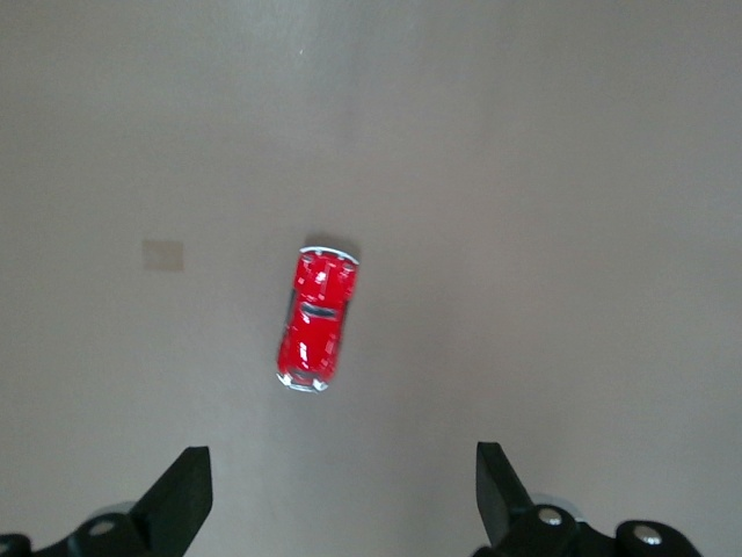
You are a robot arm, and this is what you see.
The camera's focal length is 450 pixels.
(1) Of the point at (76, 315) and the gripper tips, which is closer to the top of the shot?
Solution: The point at (76, 315) is closer to the top edge than the gripper tips.
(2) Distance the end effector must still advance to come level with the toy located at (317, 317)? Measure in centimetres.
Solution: 16.8 cm from the fingertips.
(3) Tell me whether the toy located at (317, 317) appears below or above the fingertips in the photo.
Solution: In the photo, the toy located at (317, 317) is above the fingertips.
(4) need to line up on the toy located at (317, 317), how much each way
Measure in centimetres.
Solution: Correction is 3.2 cm left and 2.3 cm up.
